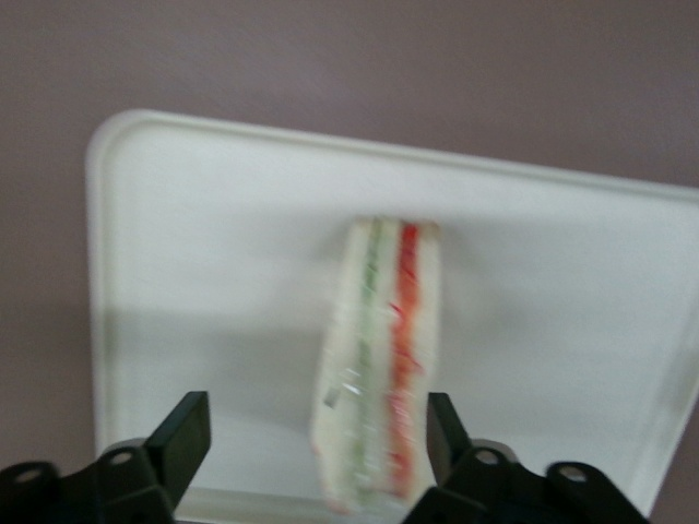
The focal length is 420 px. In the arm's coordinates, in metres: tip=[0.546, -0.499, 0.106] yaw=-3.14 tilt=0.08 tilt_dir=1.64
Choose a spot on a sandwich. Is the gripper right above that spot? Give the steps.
Sandwich: at (381, 360)
Where the gripper would land: (328, 339)
Error right in the picture ≈ 0.027 m
Error up in the picture ≈ -0.005 m
Picture right, in the arm's axes = (cos(yaw), sin(yaw)) = (cos(-3.14), sin(-3.14)) = (-1.000, -0.002)
Picture up, in the arm's axes = (-sin(yaw), cos(yaw)) = (0.002, -1.000)
Move = error right · picture right + error up · picture up = 0.027 · (-1.000, -0.002) + (-0.005) · (0.002, -1.000) = (-0.027, 0.005) m
New position = tip + move = (0.546, -0.499) + (-0.027, 0.005) = (0.519, -0.494) m
Length of the move = √((-0.027)² + 0.005²) = 0.027 m
Lined up (within 0.02 m)? 0.027 ≥ 0.02, so no
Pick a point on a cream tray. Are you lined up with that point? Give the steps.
Cream tray: at (198, 262)
Where the gripper would land: (328, 339)
Error right in the picture ≈ -0.079 m
Error up in the picture ≈ 0.032 m
Picture right, in the arm's axes = (cos(yaw), sin(yaw)) = (cos(-3.14), sin(-3.14)) = (-1.000, -0.002)
Picture up, in the arm's axes = (-sin(yaw), cos(yaw)) = (0.002, -1.000)
Move = error right · picture right + error up · picture up = -0.079 · (-1.000, -0.002) + 0.032 · (0.002, -1.000) = (0.079, -0.032) m
New position = tip + move = (0.546, -0.499) + (0.079, -0.032) = (0.625, -0.531) m
Length of the move = √(0.079² + (-0.032)²) = 0.085 m
Lined up (within 0.02 m)? 0.085 ≥ 0.02, so no
